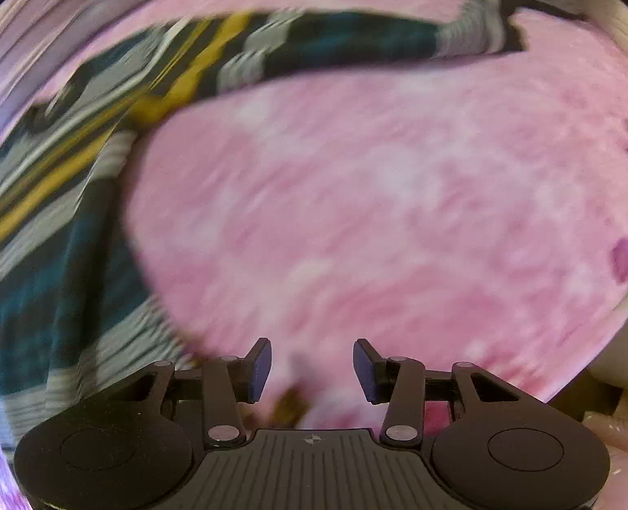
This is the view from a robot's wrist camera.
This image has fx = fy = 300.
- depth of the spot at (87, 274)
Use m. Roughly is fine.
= 0.24
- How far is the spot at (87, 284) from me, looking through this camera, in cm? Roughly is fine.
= 24
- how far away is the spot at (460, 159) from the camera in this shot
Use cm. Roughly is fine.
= 25
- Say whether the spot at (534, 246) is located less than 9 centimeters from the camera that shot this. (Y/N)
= N
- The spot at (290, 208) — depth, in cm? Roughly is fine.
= 25
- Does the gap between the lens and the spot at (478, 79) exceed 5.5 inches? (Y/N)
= Y
